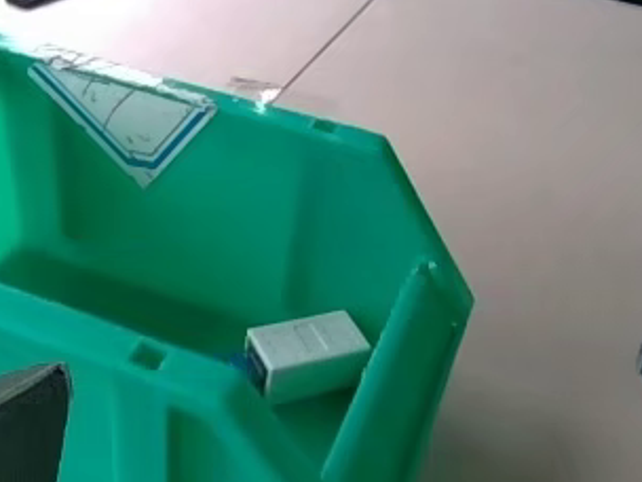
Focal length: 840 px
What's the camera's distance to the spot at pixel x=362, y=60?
About 0.520 metres.

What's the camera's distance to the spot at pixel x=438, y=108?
About 0.475 metres.

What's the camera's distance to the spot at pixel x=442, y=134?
About 0.451 metres.

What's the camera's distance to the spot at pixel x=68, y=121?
About 0.292 metres.

